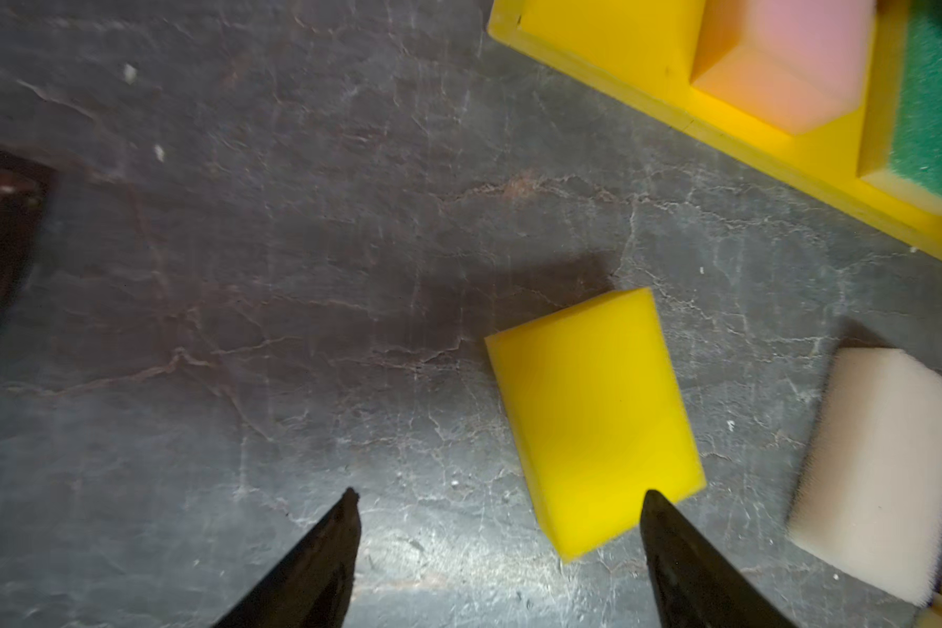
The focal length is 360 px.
<question>What's the lateral misalignment of the white sponge at pixel (878, 472) relative to the jaws? A rough figure will do.</question>
<answer>Right 20 cm.</answer>
<question>What's the lateral misalignment of the yellow sponge at pixel (592, 418) relative to the jaws? A rough figure will do.</question>
<answer>Right 4 cm.</answer>
<question>Along the approach direction, how far is the white sponge at pixel (878, 472) past the fingertips? A rough figure will do.</question>
<answer>6 cm.</answer>
<question>how far ahead of the gripper tips is the yellow sponge at pixel (592, 418) along its axis
A rough figure will do.</question>
<answer>5 cm.</answer>
